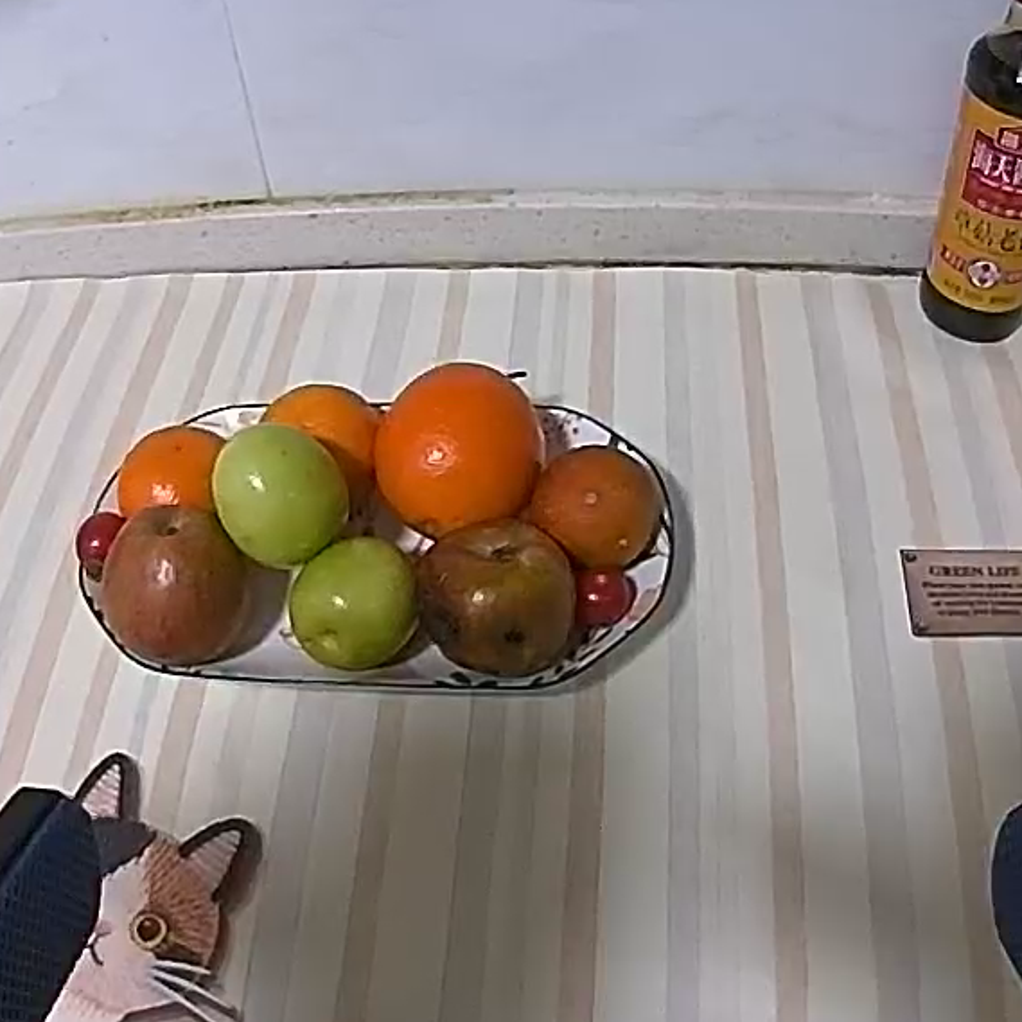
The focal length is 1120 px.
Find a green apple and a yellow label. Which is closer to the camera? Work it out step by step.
Green apple: pixel (275, 485), depth ≈ 45.3 cm
Yellow label: pixel (1003, 160), depth ≈ 51.3 cm
Depths: 45.3 < 51.3
Closer: green apple
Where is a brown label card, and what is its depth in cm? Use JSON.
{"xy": [963, 591], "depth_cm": 50.2}
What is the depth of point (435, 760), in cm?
46.1
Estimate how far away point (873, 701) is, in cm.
46.8
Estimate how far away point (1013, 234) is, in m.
0.542
